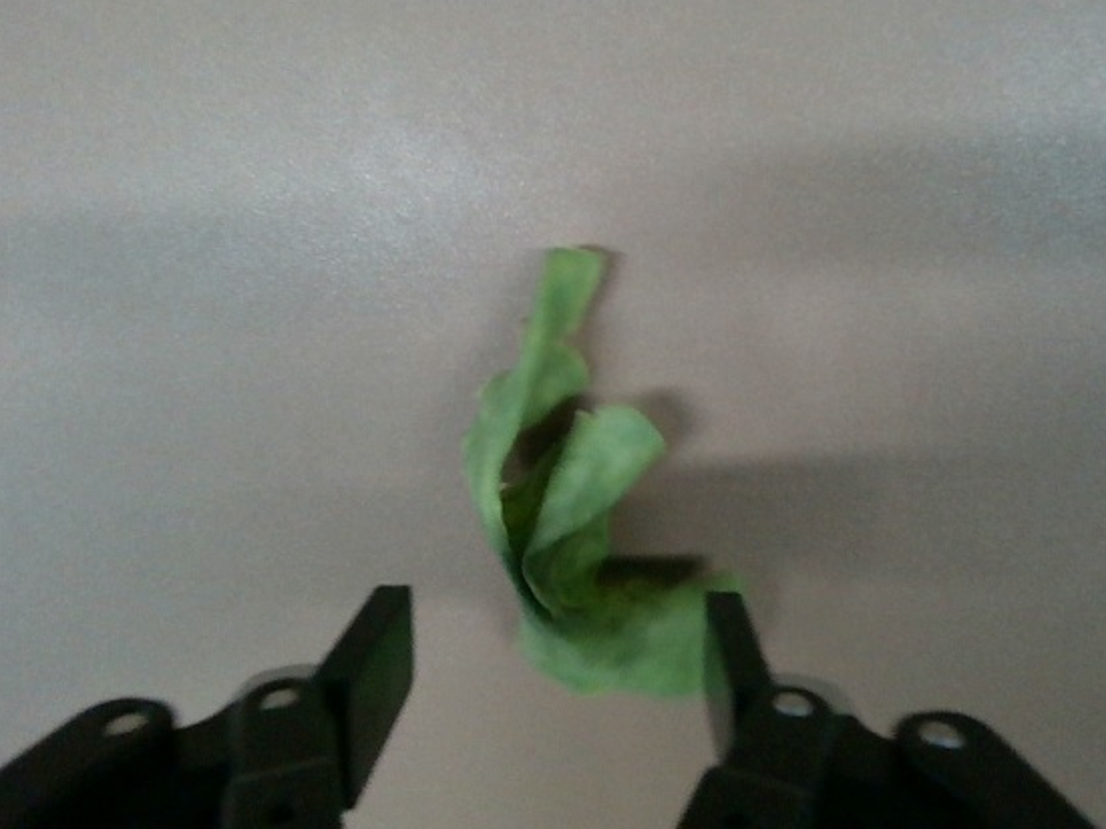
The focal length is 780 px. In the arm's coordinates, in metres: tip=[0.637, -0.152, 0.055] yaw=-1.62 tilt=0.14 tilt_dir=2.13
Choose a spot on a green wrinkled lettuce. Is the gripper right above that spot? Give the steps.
Green wrinkled lettuce: at (570, 506)
Going straight down, the gripper lands at: (584, 564)
Offset right in the image ≈ -0.002 m
Offset up in the image ≈ 0.019 m
Image right, in the arm's axes = (cos(yaw), sin(yaw)) = (cos(-1.62), sin(-1.62)) = (-0.049, -0.999)
Image up, in the arm's axes = (-sin(yaw), cos(yaw)) = (0.999, -0.049)
Move = offset right × image right + offset up × image up = -0.002 × (-0.049, -0.999) + 0.019 × (0.999, -0.049) = (0.019, 0.001) m
Goal = tip + move = (0.637, -0.152) + (0.019, 0.001) = (0.656, -0.151) m
Length of the move = √(0.019² + 0.001²) = 0.019 m
Lined up (within 0.02 m)? 0.019 < 0.02, so yes
